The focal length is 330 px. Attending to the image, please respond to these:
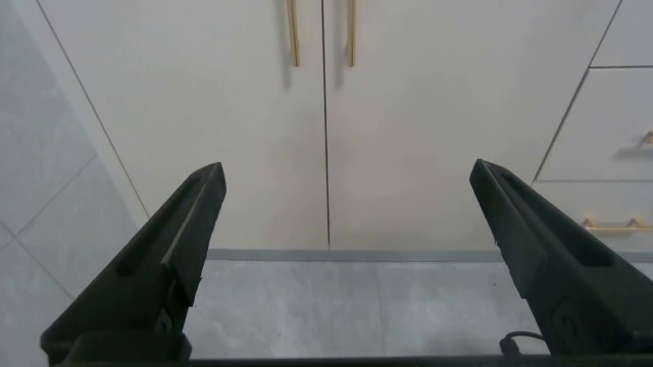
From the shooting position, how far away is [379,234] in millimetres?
760

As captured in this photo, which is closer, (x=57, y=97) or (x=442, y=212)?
(x=57, y=97)

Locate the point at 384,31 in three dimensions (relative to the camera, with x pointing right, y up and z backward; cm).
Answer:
(8.6, 22.6, -47.7)

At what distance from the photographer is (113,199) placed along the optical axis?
2.180 ft

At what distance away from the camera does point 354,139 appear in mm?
594

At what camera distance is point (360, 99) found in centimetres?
54.5

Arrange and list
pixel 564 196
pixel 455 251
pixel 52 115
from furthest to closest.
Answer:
pixel 455 251 → pixel 564 196 → pixel 52 115

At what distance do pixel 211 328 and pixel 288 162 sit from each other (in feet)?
1.427

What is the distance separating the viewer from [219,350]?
0.720 m

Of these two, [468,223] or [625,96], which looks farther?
[468,223]

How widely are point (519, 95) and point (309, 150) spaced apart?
0.363m

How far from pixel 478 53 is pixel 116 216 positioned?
0.728 m

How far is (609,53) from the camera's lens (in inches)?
19.40

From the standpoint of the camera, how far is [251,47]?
49.4cm

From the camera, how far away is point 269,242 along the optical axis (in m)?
0.780

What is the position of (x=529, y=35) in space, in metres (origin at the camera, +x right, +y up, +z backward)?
(0.298, 0.222, -0.477)

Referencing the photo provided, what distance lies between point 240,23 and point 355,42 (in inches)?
6.56

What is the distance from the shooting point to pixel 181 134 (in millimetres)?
591

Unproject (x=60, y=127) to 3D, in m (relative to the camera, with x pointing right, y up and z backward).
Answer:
(-0.431, 0.098, -0.540)

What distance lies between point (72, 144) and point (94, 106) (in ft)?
0.250

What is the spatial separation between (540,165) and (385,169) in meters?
0.295

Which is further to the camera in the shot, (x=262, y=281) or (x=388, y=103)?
(x=262, y=281)

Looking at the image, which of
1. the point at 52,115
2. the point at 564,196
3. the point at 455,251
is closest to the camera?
the point at 52,115
